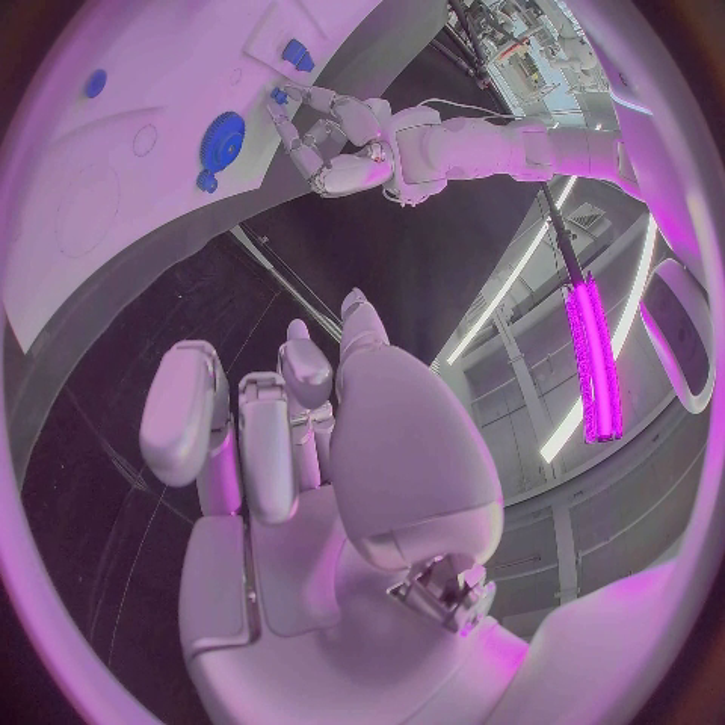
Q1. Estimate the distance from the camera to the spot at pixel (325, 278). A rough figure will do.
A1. 1.07 m

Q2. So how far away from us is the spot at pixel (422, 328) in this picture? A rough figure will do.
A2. 1.17 m

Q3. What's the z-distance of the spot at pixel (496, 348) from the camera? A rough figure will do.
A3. 2.52 m

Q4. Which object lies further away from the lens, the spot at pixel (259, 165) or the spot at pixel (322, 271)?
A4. the spot at pixel (322, 271)

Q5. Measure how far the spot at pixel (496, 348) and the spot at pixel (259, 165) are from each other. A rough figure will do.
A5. 3.14 m

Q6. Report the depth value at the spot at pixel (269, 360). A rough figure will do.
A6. 0.82 m

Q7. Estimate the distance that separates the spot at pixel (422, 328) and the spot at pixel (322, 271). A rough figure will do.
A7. 0.63 m

